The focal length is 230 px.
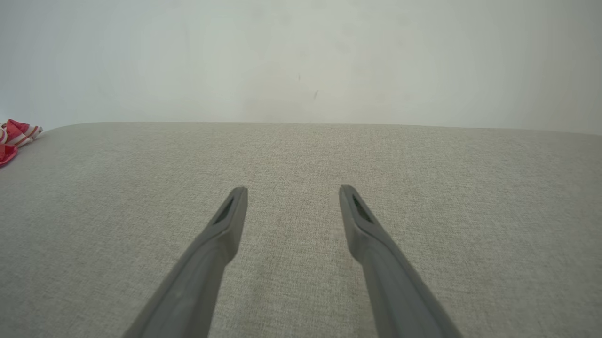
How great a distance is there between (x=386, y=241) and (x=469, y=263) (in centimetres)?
9.6

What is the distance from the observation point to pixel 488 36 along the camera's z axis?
360 millimetres

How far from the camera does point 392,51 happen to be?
40.4cm

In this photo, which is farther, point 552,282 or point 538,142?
point 538,142

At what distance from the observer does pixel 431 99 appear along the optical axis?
0.43m

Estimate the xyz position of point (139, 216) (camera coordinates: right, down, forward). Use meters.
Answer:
(-0.134, 0.025, 0.188)

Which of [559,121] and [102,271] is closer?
[102,271]

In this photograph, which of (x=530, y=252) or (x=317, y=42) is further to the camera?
(x=317, y=42)

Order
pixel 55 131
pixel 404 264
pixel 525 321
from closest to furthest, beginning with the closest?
pixel 404 264
pixel 525 321
pixel 55 131

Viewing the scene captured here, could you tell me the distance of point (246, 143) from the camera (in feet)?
0.95

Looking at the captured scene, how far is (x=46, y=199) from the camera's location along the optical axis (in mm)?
217

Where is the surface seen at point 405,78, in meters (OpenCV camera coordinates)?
(0.192, -0.201, 0.424)

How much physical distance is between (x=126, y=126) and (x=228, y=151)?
251mm

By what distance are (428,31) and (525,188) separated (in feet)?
1.06

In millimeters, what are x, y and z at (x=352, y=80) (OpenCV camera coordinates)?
(100, -208, 447)

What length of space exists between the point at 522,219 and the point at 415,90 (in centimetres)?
34.5

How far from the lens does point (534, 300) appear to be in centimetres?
11.7

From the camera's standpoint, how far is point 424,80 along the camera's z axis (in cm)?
41.8

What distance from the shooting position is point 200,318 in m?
0.06

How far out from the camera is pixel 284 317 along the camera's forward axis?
0.12m

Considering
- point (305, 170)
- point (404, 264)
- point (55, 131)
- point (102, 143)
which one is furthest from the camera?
point (55, 131)

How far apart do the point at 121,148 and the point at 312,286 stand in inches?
12.70

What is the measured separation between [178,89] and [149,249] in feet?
1.66
